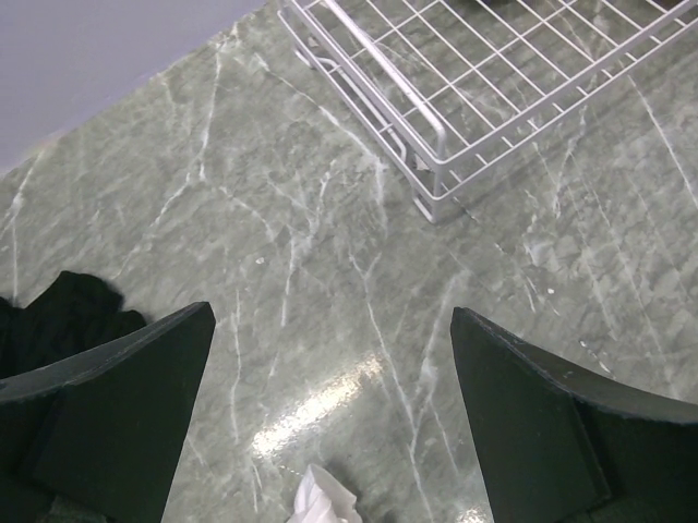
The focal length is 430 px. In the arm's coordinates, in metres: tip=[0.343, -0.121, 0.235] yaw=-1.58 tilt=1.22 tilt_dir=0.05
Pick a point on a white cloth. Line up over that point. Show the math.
White cloth: at (323, 501)
Spot straight below the gripper: (382, 372)
Error right in the picture ≈ -0.036 m
Error up in the picture ≈ -0.089 m
Picture right, in the arm's axes = (cos(yaw), sin(yaw)) = (cos(-1.58), sin(-1.58)) = (-0.009, -1.000)
Picture up, in the arm's axes = (-sin(yaw), cos(yaw)) = (1.000, -0.009)
Move = error right × picture right + error up × picture up = -0.036 × (-0.009, -1.000) + (-0.089) × (1.000, -0.009) = (-0.089, 0.037) m
Target = tip + move = (0.343, -0.121) + (-0.089, 0.037) = (0.254, -0.084) m
Length of the move = √((-0.089)² + 0.037²) = 0.096 m
Already lined up (within 0.02 m)? 0.096 ≥ 0.02, so no
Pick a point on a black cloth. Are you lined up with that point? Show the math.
Black cloth: at (76, 316)
Spot straight below the gripper: (382, 372)
Error right in the picture ≈ -0.272 m
Error up in the picture ≈ 0.045 m
Picture right, in the arm's axes = (cos(yaw), sin(yaw)) = (cos(-1.58), sin(-1.58)) = (-0.009, -1.000)
Picture up, in the arm's axes = (-sin(yaw), cos(yaw)) = (1.000, -0.009)
Move = error right × picture right + error up × picture up = -0.272 × (-0.009, -1.000) + 0.045 × (1.000, -0.009) = (0.047, 0.272) m
Target = tip + move = (0.343, -0.121) + (0.047, 0.272) = (0.390, 0.151) m
Length of the move = √(0.047² + 0.272²) = 0.276 m
Lined up (within 0.02 m)? 0.276 ≥ 0.02, so no
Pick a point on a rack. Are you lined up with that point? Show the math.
Rack: at (454, 82)
Spot straight below the gripper: (382, 372)
Error right in the picture ≈ 0.077 m
Error up in the picture ≈ 0.282 m
Picture right, in the arm's axes = (cos(yaw), sin(yaw)) = (cos(-1.58), sin(-1.58)) = (-0.009, -1.000)
Picture up, in the arm's axes = (-sin(yaw), cos(yaw)) = (1.000, -0.009)
Move = error right × picture right + error up × picture up = 0.077 × (-0.009, -1.000) + 0.282 × (1.000, -0.009) = (0.281, -0.080) m
Target = tip + move = (0.343, -0.121) + (0.281, -0.080) = (0.624, -0.201) m
Length of the move = √(0.281² + (-0.080)²) = 0.292 m
Lined up (within 0.02 m)? 0.292 ≥ 0.02, so no
